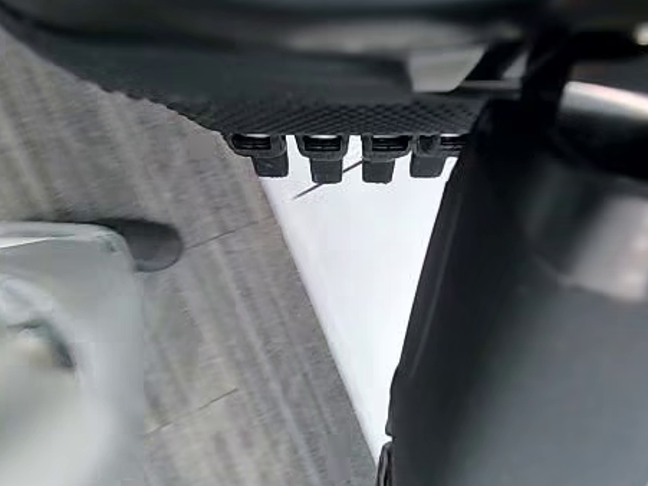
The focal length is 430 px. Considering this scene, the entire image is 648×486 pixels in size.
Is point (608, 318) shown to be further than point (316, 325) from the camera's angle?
No

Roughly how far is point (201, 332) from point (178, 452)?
17.1 centimetres

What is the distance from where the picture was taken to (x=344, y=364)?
2.196 feet

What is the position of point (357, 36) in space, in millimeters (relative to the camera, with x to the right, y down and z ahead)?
(4, -24, 50)

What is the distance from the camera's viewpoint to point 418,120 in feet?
0.24

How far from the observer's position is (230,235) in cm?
64.1

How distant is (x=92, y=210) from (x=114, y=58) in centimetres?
59.5

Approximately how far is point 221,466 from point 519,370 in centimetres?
69.7

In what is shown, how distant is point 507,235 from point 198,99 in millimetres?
50

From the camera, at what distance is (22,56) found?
1.824 ft

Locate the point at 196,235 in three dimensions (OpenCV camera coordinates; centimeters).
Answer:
(-18.0, -1.2, 62.5)

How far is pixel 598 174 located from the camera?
4.0cm

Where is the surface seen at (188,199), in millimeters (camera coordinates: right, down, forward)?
(-188, -62, 621)

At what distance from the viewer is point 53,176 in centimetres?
57.0

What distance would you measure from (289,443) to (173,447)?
0.17 metres

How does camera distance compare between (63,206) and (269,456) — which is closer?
(63,206)

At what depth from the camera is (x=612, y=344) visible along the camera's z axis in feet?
0.15

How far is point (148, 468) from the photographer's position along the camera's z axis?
0.61 meters

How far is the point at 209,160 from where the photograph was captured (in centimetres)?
62.9

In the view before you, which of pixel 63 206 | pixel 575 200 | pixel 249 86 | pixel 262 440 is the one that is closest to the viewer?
pixel 575 200

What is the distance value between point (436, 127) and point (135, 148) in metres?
0.60

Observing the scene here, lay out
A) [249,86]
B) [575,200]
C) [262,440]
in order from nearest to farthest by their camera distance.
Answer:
1. [575,200]
2. [249,86]
3. [262,440]

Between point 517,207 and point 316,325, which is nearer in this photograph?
point 517,207
